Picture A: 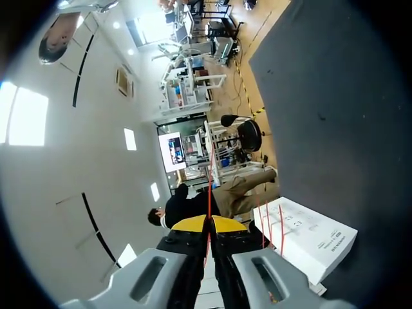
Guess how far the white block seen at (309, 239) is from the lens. roughly 16 cm
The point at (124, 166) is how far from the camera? roughly 272 cm
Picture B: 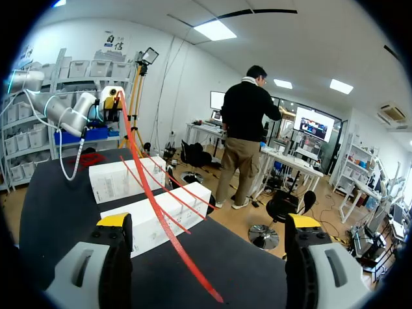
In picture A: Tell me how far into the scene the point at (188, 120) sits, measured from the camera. roughly 571 cm
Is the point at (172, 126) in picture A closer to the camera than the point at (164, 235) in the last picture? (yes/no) no
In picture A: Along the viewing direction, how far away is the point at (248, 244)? roughly 6 cm
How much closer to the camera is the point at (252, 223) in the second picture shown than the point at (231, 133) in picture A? 181 cm
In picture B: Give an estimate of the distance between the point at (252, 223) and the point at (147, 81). roughly 285 cm
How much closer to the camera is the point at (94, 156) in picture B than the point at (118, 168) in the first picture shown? 184 cm
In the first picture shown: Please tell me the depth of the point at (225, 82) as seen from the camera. roughly 262 cm
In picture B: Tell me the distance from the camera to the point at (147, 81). roughly 215 cm
